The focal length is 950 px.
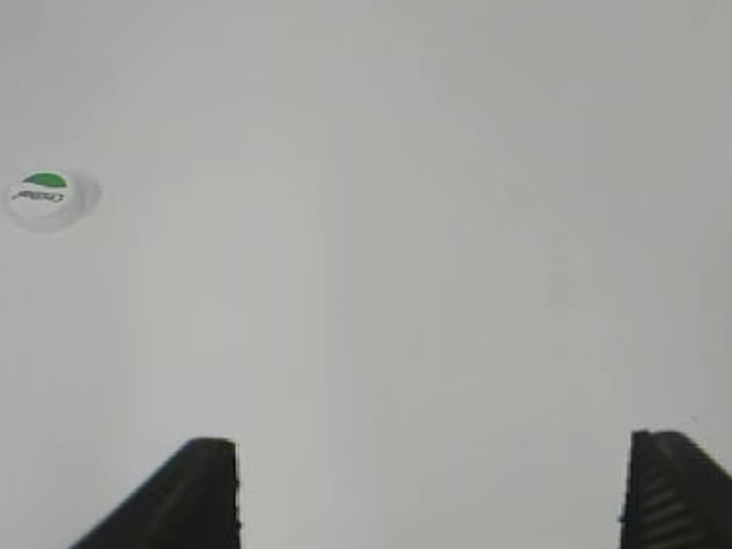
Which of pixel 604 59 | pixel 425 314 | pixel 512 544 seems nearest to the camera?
pixel 512 544

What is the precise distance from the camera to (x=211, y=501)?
0.10 metres

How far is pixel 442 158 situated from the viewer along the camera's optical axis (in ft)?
1.57

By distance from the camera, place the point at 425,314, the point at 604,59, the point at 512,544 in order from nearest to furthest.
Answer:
the point at 512,544 → the point at 425,314 → the point at 604,59

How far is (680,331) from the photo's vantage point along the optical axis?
409mm

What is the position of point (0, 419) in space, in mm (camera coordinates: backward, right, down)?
(-401, -147, 59)

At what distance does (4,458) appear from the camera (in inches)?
15.35

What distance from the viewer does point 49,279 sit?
1.461ft

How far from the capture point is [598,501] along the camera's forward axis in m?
0.36

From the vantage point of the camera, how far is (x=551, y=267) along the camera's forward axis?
0.43 meters

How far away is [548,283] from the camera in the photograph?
1.406 feet

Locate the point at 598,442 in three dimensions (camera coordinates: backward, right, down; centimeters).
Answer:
(-37.7, 9.4, 6.8)

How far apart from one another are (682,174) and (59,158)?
30.9 centimetres

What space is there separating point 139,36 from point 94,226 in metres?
0.14

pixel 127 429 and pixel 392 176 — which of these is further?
pixel 392 176

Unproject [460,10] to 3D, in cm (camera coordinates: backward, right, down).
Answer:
(-55.3, 5.5, -15.2)

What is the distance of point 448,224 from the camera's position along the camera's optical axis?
45.2 cm

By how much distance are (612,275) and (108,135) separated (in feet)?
0.86

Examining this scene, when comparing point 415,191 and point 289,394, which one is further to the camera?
point 415,191

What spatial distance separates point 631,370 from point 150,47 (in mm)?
316

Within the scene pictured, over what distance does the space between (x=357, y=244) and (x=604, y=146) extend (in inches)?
5.49

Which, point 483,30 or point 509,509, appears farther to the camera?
point 483,30

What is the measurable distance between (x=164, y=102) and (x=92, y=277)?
0.380 feet
